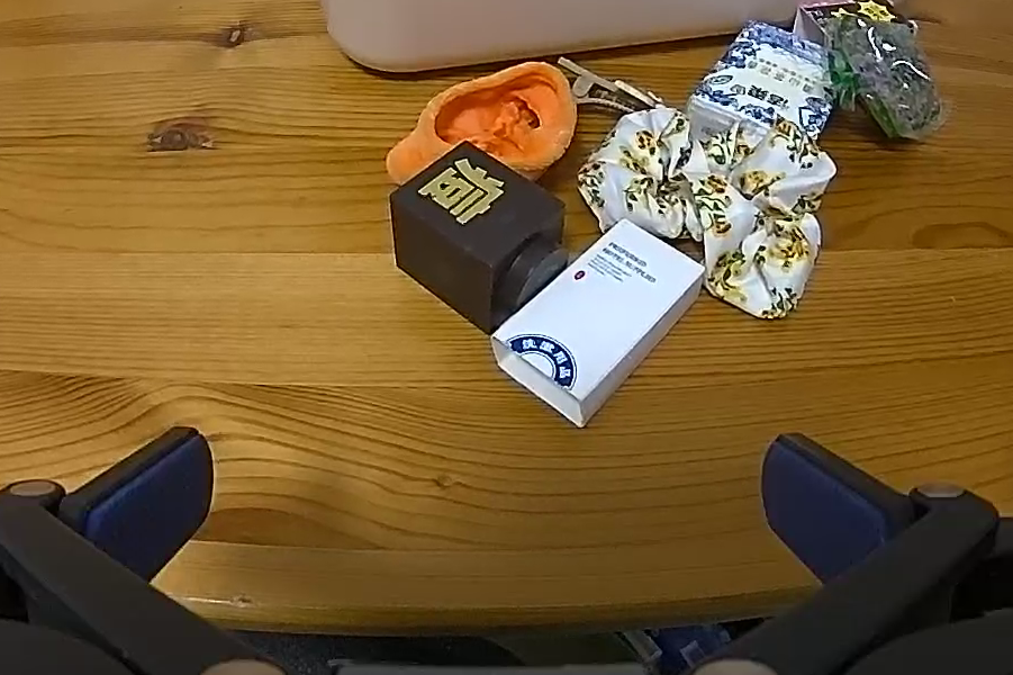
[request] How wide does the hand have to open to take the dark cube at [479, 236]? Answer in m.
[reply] 0.048
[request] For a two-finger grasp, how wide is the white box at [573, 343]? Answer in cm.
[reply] 3.2
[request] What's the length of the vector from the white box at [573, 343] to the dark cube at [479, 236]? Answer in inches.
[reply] 1.5
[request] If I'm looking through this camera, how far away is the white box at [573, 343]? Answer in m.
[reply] 0.223
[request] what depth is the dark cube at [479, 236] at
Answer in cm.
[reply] 22.5
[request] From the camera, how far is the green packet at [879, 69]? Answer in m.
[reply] 0.282
